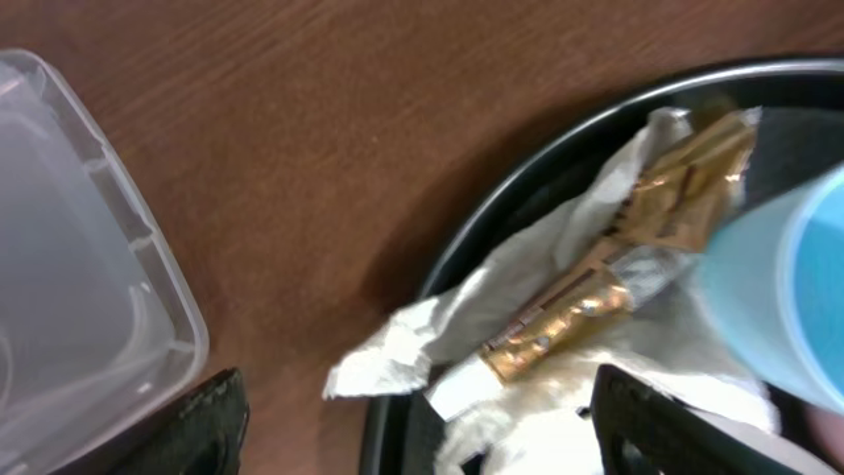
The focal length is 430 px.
In the camera picture, the jaws need to travel toward the shallow black tray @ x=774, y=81 by going up.
Horizontally, the shallow black tray is offset from the gripper to the right.
